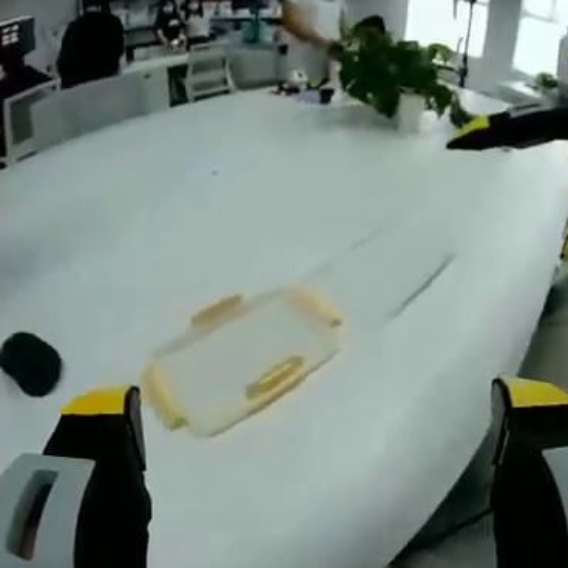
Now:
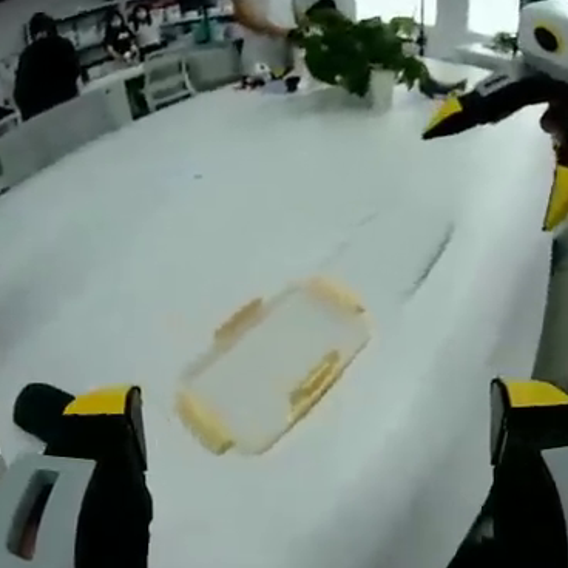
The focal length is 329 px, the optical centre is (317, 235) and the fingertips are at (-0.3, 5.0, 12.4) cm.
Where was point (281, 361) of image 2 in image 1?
[249, 356]
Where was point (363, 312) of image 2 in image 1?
[339, 325]
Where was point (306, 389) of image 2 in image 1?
[264, 385]
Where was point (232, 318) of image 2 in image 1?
[209, 308]
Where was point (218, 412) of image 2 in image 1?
[178, 391]
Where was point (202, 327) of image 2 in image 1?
[184, 312]
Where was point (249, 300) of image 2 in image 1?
[230, 294]
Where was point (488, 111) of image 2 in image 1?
[515, 135]
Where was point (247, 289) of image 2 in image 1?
[235, 284]
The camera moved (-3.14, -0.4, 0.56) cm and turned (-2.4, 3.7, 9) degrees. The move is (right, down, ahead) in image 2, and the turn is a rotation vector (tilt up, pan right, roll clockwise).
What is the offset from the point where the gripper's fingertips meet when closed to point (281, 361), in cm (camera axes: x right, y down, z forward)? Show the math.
In image 1: (249, 356)
Lens distortion: small
Corrected for the turn = (249, 356) rotated by (2.4, -3.7, -9) degrees = (247, 353)
Disparity in x = 247 - 281 = -34 px
Pixels from centre = 247 - 317 = -70 px
Depth = (focal length * move right - pixels from centre * move ahead) / disparity = (329 * (-3.14) - (-70) * 0.56) / (-34) = (-1033.06 - (-39.2)) / (-34) = -993.86 / (-34) = 29.2 cm
Right of the camera ~ -3.4 cm
Down from the camera ~ 11.8 cm
From the fingertips = (right, down, depth) - fingertips = (-3.4, 11.8, 29.2) - (-0.3, 5.0, 12.4) = (-3.1, 6.8, 16.8) cm
Is that point where the fingertips would close? no
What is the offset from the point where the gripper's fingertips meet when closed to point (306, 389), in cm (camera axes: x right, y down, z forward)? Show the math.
In image 1: (264, 385)
Lens distortion: significant, but it mostly cancels in the depth
Corrected for the turn = (264, 385) rotated by (2.4, -3.7, -9) degrees = (266, 378)
Disparity in x = 266 - 306 = -40 px
Pixels from centre = 266 - 317 = -51 px
Depth = (focal length * move right - pixels from centre * move ahead) / disparity = (329 * (-3.14) - (-51) * 0.56) / (-40) = (-1033.06 - (-28.56)) / (-40) = -1004.5 / (-40) = 25.1 cm
Right of the camera ~ -0.9 cm
Down from the camera ~ 12.8 cm
From the fingertips = (right, down, depth) - fingertips = (-0.9, 12.8, 25.1) - (-0.3, 5.0, 12.4) = (-0.6, 7.8, 12.7) cm
Is that point where the fingertips would close? no
